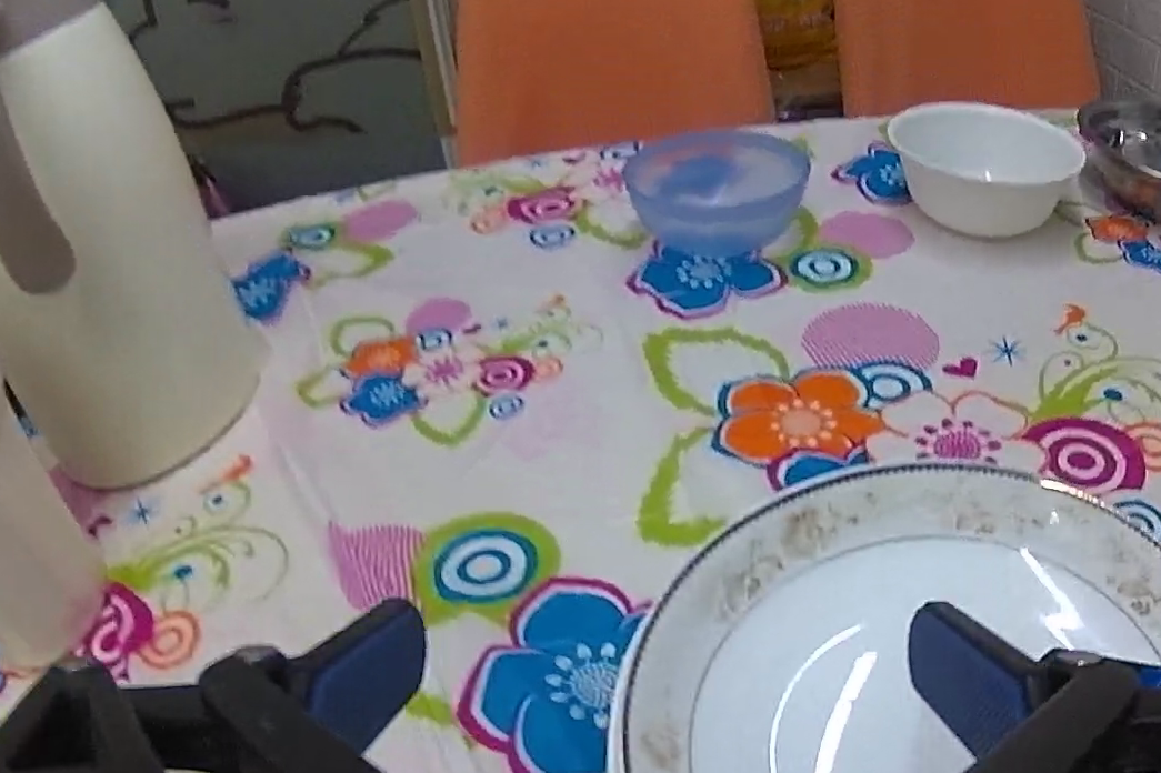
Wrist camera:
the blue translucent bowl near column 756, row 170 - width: 3 inches
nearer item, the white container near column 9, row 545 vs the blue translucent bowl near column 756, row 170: The white container
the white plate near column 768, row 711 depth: 9 inches
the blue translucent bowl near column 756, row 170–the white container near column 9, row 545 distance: 17 inches
